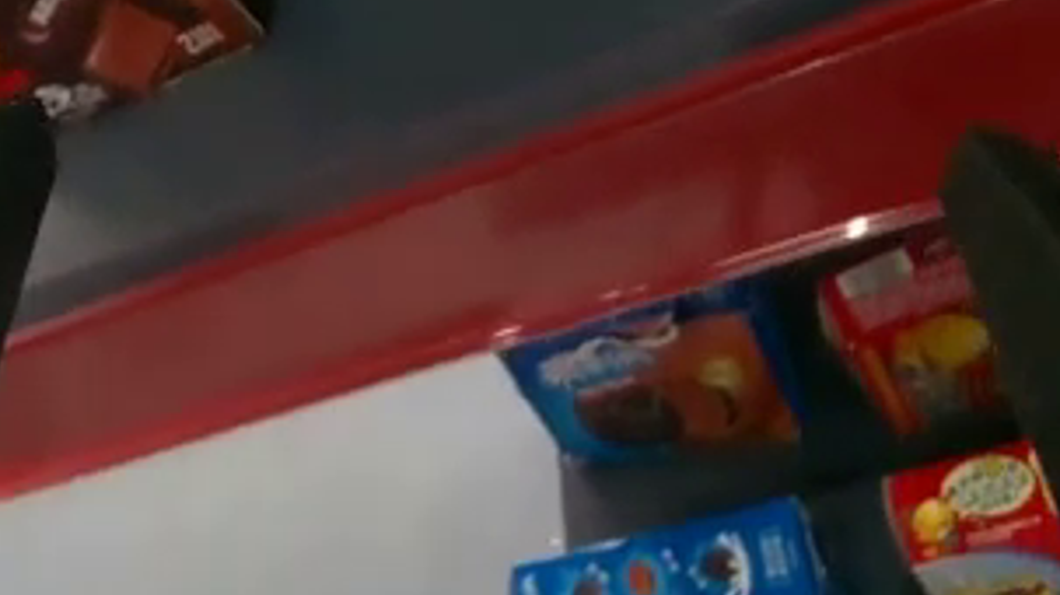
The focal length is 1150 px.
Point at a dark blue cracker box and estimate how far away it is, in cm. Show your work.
Pixel: (659, 383)
Endpoints: (545, 416), (782, 357)
Apparent size = √((782 - 545)² + (416 - 357)²) = 244 px
Physical size ≈ 12.6 cm
Distance from the camera = focal length × physical size / apparent size = 1150 × 12.6 / 244 = 59.4 cm
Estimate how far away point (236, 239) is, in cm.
24.7
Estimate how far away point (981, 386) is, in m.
0.520
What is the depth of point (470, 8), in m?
0.245
